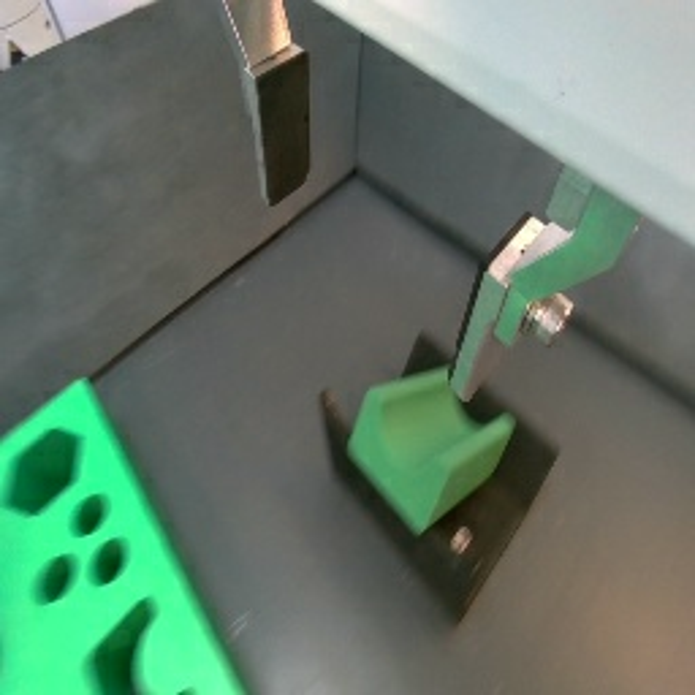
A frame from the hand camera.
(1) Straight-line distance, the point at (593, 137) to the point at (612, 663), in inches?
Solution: Straight line: 11.0 inches.
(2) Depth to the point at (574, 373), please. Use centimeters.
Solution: Depth: 35.5 centimeters.
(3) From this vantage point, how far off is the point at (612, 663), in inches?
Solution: Somewhere near 9.9 inches.
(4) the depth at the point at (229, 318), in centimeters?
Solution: That's 42.2 centimeters.
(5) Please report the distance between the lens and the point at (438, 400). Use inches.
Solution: The depth is 11.8 inches.
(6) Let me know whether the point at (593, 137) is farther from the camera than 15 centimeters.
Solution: no
